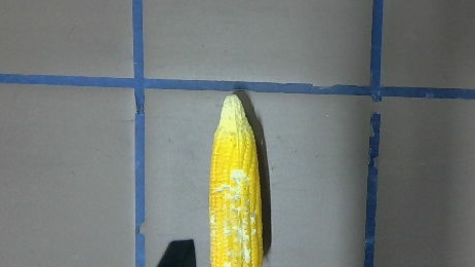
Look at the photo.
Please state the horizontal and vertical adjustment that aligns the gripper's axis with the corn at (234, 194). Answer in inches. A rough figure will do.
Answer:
Left by 3 inches and down by 3 inches
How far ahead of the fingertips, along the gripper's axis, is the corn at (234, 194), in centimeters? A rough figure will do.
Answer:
About 29 centimeters
